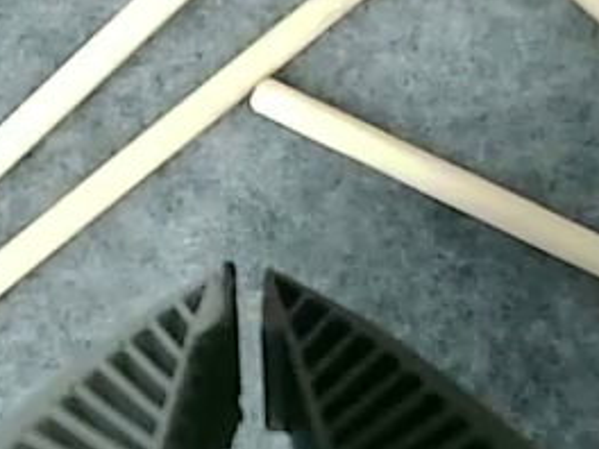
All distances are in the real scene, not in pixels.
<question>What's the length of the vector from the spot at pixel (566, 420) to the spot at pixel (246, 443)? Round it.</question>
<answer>5 centimeters</answer>
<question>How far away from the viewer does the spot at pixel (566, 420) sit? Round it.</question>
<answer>15 centimeters</answer>
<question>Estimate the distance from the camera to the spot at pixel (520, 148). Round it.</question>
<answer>16 centimeters</answer>
